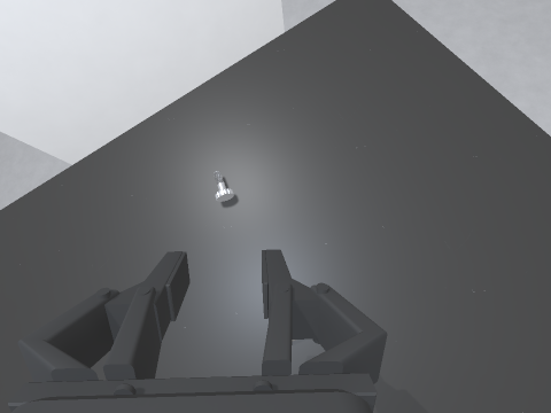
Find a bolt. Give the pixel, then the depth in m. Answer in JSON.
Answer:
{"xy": [223, 193], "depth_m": 0.317}

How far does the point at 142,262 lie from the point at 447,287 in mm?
367

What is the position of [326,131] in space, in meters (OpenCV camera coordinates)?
(0.066, -0.102, 0.348)

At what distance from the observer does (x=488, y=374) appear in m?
0.260

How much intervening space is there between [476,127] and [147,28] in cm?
68.9

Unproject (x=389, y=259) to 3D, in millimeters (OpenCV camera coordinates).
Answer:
(127, 61, 297)

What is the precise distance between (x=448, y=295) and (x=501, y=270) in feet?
0.196

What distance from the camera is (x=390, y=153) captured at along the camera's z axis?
1.080ft

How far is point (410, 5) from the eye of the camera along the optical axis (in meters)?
1.277

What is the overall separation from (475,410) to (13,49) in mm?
916

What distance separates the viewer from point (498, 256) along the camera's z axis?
0.286m

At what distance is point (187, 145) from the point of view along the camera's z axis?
0.370 m

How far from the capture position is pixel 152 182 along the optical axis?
1.183 ft

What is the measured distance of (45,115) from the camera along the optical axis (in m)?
0.607

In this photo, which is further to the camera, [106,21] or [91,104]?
[91,104]

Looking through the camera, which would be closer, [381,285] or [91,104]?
[381,285]

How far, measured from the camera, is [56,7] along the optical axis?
461 millimetres

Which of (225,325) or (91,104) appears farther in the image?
(91,104)
